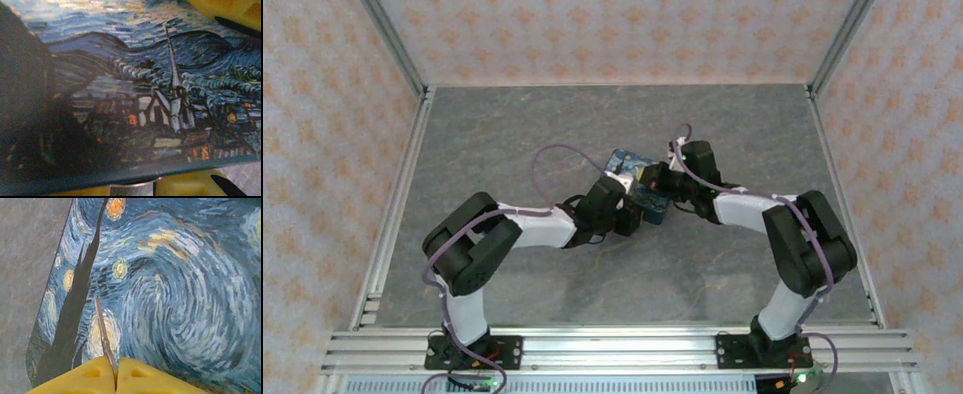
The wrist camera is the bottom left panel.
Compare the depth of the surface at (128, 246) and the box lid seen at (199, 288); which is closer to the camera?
the box lid seen at (199, 288)

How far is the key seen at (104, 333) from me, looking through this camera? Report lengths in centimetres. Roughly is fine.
around 12 cm

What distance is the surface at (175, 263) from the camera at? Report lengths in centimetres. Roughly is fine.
around 10 cm

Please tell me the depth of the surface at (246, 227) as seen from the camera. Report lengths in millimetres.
around 78 mm

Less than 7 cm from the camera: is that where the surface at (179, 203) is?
nope

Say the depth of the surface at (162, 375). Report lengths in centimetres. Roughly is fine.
around 8 cm

